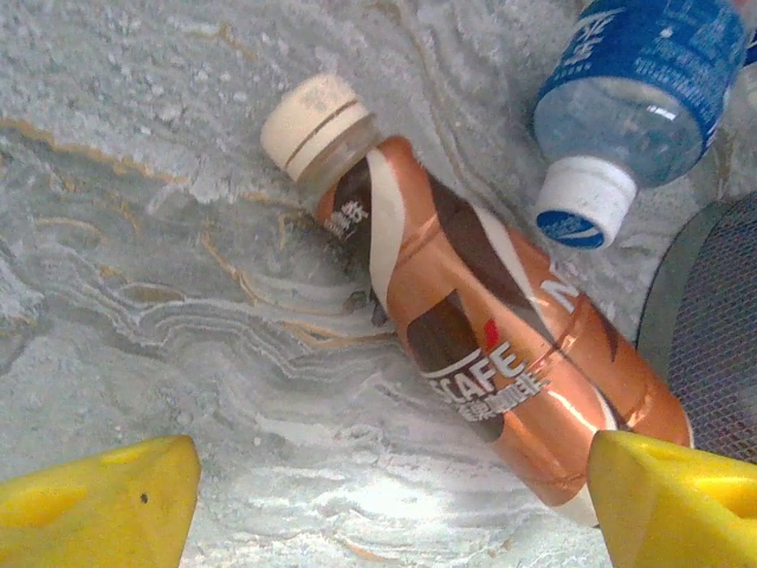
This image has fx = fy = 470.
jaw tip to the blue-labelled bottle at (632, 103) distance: 5.5 inches
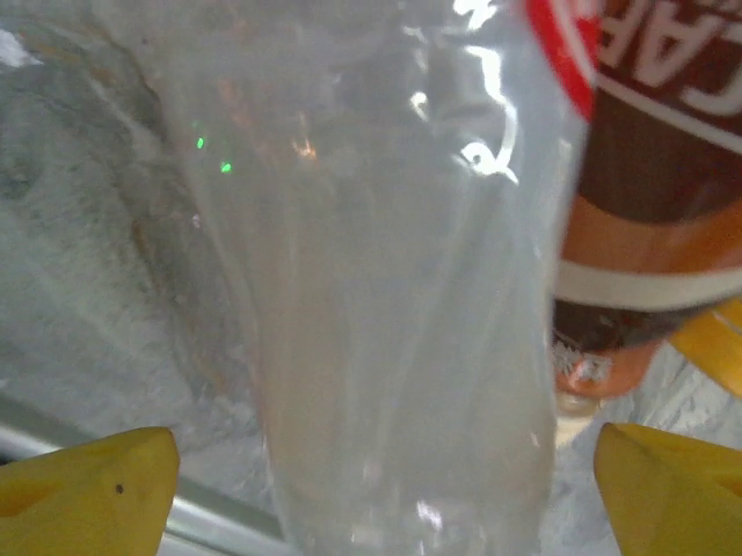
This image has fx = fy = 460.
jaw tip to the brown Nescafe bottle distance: 2.4 inches
